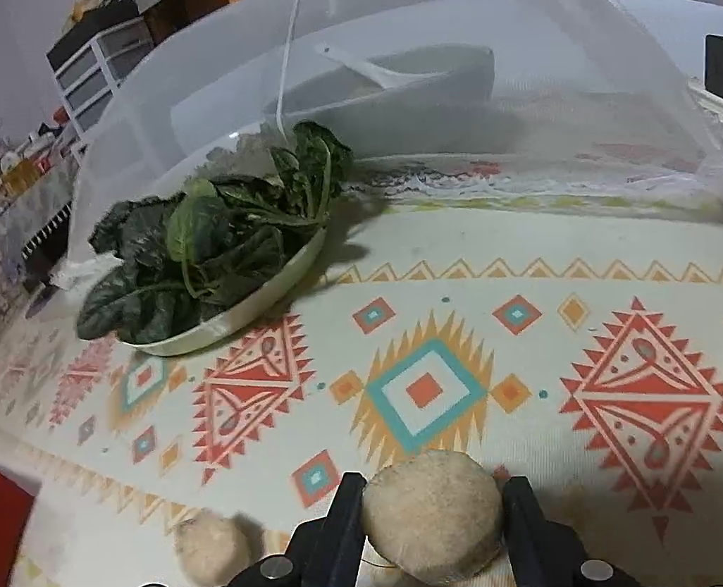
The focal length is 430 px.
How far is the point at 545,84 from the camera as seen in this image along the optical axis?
0.238 meters

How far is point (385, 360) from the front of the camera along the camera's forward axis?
7.61 inches

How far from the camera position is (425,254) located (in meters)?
0.245

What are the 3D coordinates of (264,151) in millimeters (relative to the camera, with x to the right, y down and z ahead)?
(-64, -93, 267)

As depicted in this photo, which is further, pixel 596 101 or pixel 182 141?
pixel 182 141

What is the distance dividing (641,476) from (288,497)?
0.133 metres

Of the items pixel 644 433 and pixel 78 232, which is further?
pixel 78 232

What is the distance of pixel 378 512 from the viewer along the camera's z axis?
4.03 inches

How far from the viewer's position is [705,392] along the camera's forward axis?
0.413ft

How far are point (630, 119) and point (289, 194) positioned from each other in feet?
0.666

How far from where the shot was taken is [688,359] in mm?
140

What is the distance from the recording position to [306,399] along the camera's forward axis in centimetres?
19.1

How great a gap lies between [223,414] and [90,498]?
0.102m

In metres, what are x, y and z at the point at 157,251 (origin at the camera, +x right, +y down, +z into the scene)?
(-0.125, -0.030, 0.244)

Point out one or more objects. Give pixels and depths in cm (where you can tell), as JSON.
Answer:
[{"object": "mesh cover", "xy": [508, 71]}, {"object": "patterned tablecloth", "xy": [437, 254], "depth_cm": 24.1}]

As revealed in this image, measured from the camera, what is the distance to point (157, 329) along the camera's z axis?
0.798ft

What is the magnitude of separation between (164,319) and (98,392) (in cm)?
8.7

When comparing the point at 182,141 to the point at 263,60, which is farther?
the point at 182,141
